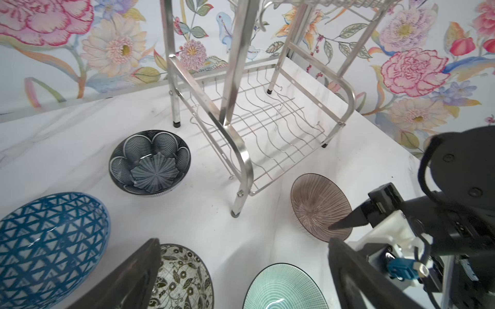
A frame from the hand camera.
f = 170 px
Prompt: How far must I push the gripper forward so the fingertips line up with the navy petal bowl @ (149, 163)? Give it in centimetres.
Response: 21.1 cm forward.

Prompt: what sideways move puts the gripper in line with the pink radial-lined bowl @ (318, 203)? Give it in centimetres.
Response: It's 15.1 cm to the right.

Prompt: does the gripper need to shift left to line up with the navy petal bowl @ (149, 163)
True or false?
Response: True.

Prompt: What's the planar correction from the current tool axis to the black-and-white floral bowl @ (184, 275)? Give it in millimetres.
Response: To center the black-and-white floral bowl @ (184, 275) on the tool axis, the gripper moves 79 mm to the left and 158 mm down.

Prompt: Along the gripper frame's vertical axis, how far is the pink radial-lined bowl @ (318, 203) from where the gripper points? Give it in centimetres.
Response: For the arm to point straight at the pink radial-lined bowl @ (318, 203), its up/down shift in gripper coordinates is 15.8 cm down.

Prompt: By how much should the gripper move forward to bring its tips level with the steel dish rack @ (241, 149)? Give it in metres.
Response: 0.127 m or so.

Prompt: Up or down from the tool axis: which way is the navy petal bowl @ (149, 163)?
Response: In the gripper's frame, the vertical direction toward the navy petal bowl @ (149, 163) is down.

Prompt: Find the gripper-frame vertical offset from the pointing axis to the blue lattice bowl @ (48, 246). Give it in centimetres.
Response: The gripper's vertical error to the blue lattice bowl @ (48, 246), expressed in its own frame, is 11.6 cm down.

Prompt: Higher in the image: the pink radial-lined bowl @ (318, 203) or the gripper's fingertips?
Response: The pink radial-lined bowl @ (318, 203) is higher in the image.

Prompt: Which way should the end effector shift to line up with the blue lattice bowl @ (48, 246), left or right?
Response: Confirmed: left.

